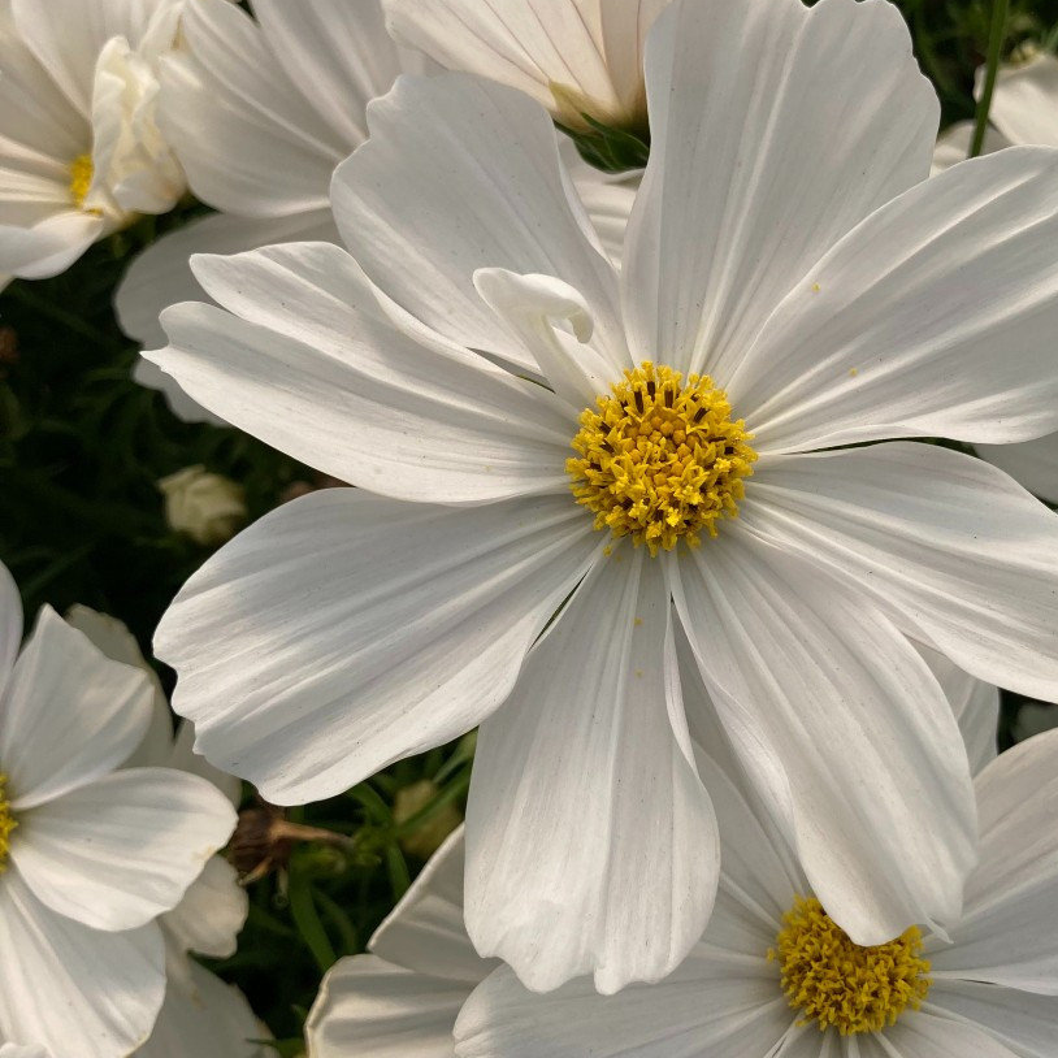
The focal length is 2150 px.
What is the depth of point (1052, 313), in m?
0.156
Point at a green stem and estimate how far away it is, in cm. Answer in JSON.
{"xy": [997, 33], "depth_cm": 18.0}
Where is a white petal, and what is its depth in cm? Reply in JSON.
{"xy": [361, 631], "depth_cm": 15.5}
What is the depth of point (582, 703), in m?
0.158
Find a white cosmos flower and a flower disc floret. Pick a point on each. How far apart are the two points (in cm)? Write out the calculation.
White cosmos flower: at (611, 530), depth ≈ 16.3 cm
Flower disc floret: at (660, 458), depth ≈ 16.1 cm
Offset across the image ≈ 0.7 cm
Depth offset = 16.3 − 16.1 = 0.2 cm
Total distance = √(offset across the image² + depth offset²) = √(0.7² + 0.2²) = 0.7 cm
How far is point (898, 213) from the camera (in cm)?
15.7
